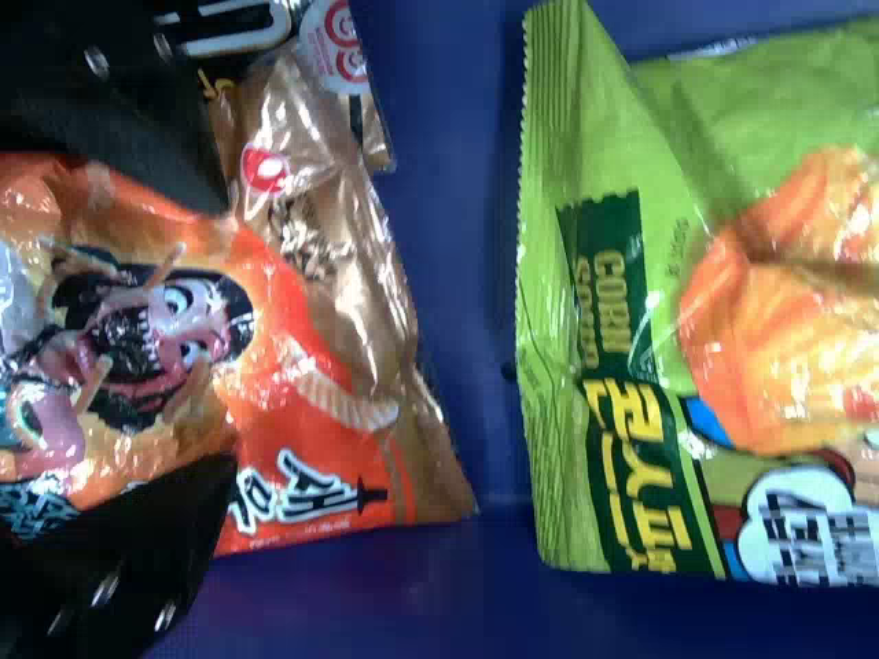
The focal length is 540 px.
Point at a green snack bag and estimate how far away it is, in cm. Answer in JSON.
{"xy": [697, 284], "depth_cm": 12.1}
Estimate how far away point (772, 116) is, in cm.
12.8
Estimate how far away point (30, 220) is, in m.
0.149
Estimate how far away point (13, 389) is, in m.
0.167
